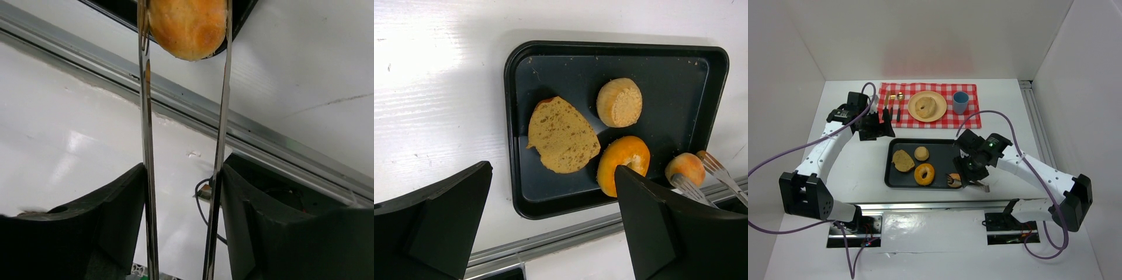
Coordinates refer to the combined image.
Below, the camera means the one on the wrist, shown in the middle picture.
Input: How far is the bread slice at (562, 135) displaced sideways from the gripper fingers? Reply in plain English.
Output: I need to move sideways to line up with the bread slice at (562, 135), and the move is 7 mm to the right.
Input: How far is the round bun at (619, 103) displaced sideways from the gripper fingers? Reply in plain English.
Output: I need to move sideways to line up with the round bun at (619, 103), and the move is 79 mm to the right.
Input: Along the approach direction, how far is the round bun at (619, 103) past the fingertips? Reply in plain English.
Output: Counting only the direction the gripper points, the round bun at (619, 103) is ahead of the jaw tips by 141 mm.
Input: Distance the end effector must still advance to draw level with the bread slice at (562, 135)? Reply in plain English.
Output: Looking down the gripper's axis, the fingertips are behind the bread slice at (562, 135) by 111 mm.
